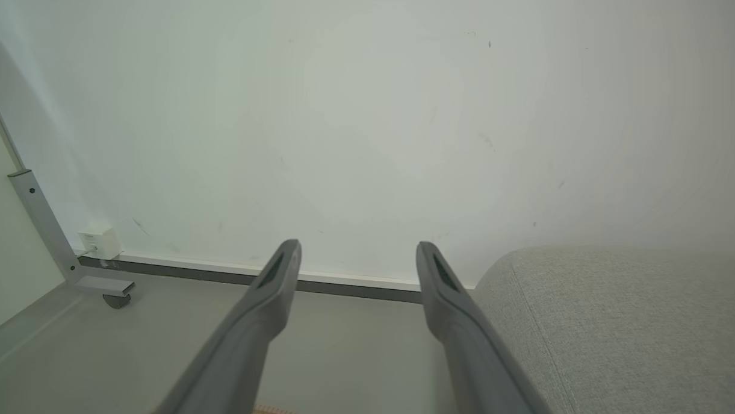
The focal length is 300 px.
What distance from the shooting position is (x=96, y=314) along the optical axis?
0.74 metres

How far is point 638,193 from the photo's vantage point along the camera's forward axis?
22.79 inches

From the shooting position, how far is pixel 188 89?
25.04 inches

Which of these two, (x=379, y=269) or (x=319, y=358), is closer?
(x=319, y=358)

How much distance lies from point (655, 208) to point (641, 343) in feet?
1.63

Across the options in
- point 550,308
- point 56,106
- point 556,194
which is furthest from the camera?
point 56,106

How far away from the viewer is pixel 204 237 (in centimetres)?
80.3

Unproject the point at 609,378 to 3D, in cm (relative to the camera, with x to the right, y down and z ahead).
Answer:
(20.2, 14.2, 22.8)

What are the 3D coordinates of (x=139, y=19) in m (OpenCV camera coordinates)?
(-0.458, -0.378, 0.590)

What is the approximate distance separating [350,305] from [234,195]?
0.41m

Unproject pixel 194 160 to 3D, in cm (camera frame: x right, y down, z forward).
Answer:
(-41.6, -11.1, 70.6)

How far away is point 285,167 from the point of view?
0.68 meters

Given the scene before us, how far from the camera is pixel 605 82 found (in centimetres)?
51.3

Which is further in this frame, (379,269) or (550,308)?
(379,269)

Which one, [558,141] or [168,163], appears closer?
[558,141]

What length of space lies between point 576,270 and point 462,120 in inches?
13.37

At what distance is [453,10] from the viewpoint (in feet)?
1.67

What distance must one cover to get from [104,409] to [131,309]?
11.76 inches

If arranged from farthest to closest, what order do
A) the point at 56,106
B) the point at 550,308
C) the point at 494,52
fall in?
the point at 56,106, the point at 494,52, the point at 550,308

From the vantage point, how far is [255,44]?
580mm

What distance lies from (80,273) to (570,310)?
1.09 metres

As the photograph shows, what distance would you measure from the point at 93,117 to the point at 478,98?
0.88 m

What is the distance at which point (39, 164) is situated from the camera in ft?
2.59
